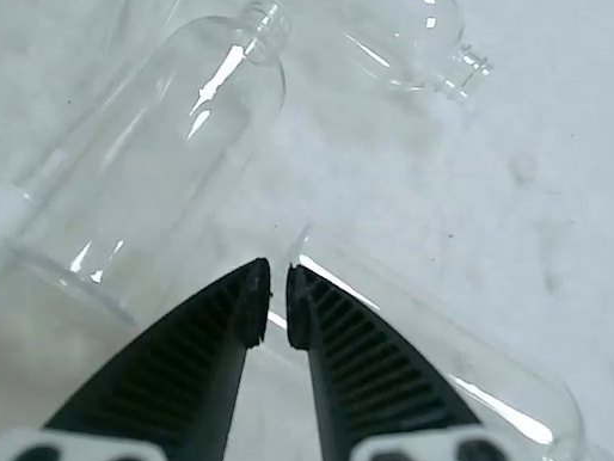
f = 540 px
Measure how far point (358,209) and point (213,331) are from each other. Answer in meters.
Approx. 0.096 meters
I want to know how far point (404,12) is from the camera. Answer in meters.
Approx. 0.233 meters
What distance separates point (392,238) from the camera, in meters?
Approx. 0.194 meters
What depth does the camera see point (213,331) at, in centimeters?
Approx. 11.2 centimeters
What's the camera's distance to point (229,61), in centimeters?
Approx. 20.5 centimeters
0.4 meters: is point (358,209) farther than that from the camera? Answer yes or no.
No
